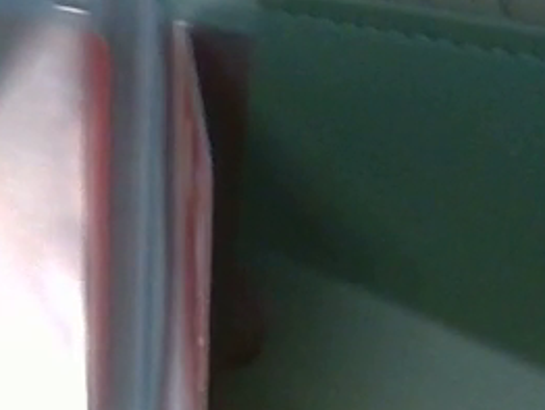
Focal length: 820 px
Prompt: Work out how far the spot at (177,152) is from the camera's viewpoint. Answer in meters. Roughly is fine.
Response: ~0.13 m

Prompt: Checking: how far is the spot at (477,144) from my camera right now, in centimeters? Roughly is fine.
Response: ~11 cm

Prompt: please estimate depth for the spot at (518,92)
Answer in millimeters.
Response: ~105 mm

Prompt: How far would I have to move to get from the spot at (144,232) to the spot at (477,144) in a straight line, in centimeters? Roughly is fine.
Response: ~5 cm

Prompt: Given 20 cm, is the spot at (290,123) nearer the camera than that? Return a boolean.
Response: true

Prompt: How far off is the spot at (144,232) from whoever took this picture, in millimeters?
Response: ~134 mm

